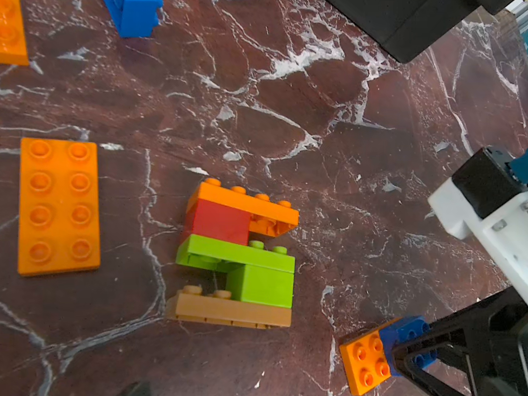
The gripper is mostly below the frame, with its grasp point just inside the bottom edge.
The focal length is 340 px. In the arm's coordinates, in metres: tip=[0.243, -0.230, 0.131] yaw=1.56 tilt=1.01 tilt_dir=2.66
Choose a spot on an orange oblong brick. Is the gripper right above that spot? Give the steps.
Orange oblong brick: at (273, 216)
Going straight down, the gripper lands at: (188, 374)
Gap right in the picture ≈ 0.031 m
Gap up in the picture ≈ 0.083 m
Picture right, in the arm's axes = (cos(yaw), sin(yaw)) = (cos(1.56), sin(1.56)) = (0.011, 1.000)
Picture up, in the arm's axes = (-sin(yaw), cos(yaw)) = (-1.000, 0.011)
Move = gap right · picture right + gap up · picture up = 0.031 · (0.011, 1.000) + 0.083 · (-1.000, 0.011) = (-0.083, 0.032) m
New position = tip + move = (0.243, -0.230) + (-0.083, 0.032) = (0.160, -0.198) m
Distance to move = √((-0.083)² + 0.032²) = 0.089 m
Lined up (within 0.02 m)? 0.089 ≥ 0.02, so no
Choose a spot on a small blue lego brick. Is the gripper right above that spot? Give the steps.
Small blue lego brick: at (133, 1)
Going straight down, the gripper lands at: (188, 374)
Gap right in the picture ≈ -0.066 m
Gap up in the picture ≈ 0.191 m
Picture right, in the arm's axes = (cos(yaw), sin(yaw)) = (cos(1.56), sin(1.56)) = (0.011, 1.000)
Picture up, in the arm's axes = (-sin(yaw), cos(yaw)) = (-1.000, 0.011)
Move = gap right · picture right + gap up · picture up = -0.066 · (0.011, 1.000) + 0.191 · (-1.000, 0.011) = (-0.192, -0.064) m
New position = tip + move = (0.243, -0.230) + (-0.192, -0.064) = (0.051, -0.294) m
Distance to move = √((-0.192)² + (-0.064)²) = 0.202 m
Lined up (within 0.02 m)? 0.202 ≥ 0.02, so no
